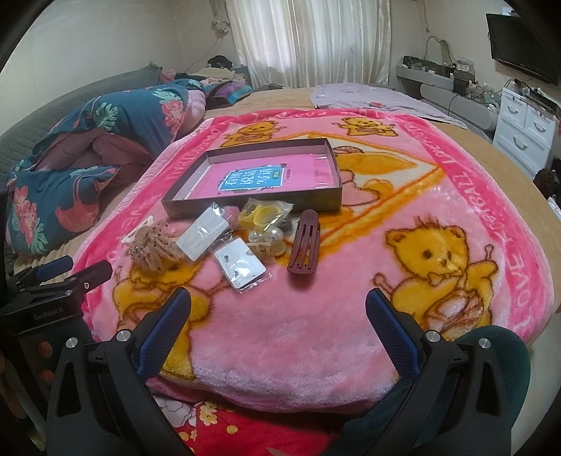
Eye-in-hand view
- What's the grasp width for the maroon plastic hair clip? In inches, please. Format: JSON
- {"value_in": 1.2}
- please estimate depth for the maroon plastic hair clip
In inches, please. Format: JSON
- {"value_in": 10.5}
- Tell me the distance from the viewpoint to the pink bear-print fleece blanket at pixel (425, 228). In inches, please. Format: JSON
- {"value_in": 10.2}
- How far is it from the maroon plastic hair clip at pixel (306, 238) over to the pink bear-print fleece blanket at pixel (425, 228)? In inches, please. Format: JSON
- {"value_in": 7.0}
